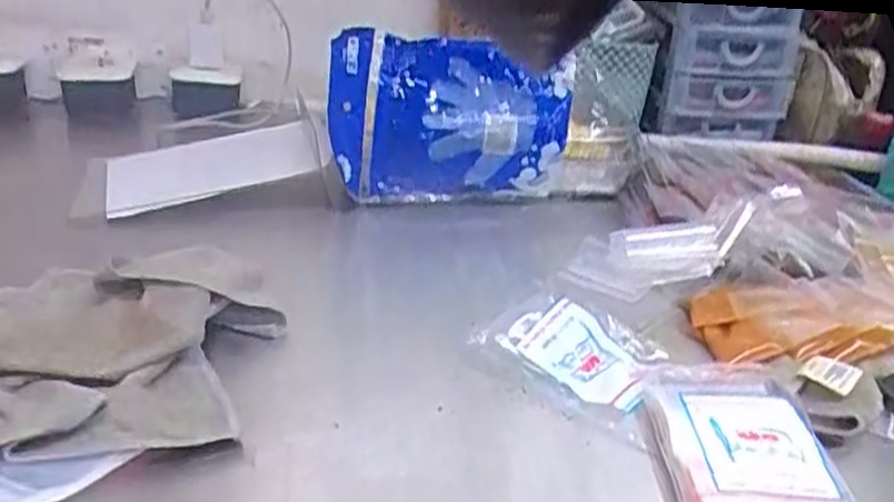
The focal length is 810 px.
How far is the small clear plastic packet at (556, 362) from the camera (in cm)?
50.0
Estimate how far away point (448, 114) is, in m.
0.65
